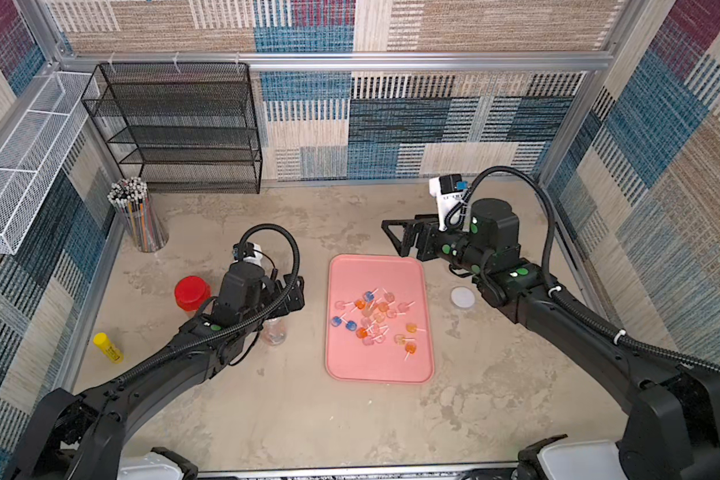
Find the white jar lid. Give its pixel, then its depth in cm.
(460, 297), 99.8 cm
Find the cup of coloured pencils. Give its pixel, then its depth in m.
(132, 195), 0.959 m
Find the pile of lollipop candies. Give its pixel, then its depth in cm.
(374, 316), 96.8 cm
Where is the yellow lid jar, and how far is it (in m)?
(101, 339), 0.846 m
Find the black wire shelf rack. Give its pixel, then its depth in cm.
(177, 127), 112.5 cm
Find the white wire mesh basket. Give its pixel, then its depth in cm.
(53, 114), 89.2 cm
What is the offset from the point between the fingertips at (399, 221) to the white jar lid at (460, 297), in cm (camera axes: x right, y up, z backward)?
17.2, -17.1, -17.5
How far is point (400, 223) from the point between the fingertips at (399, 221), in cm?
8.4
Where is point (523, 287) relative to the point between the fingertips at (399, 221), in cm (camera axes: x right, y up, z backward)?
12.7, -9.2, 22.5
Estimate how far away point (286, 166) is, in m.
1.229
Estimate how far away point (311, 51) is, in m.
0.974
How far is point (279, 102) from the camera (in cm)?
107.7
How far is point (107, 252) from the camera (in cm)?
115.9
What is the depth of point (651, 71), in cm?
86.3
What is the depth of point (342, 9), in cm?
89.5
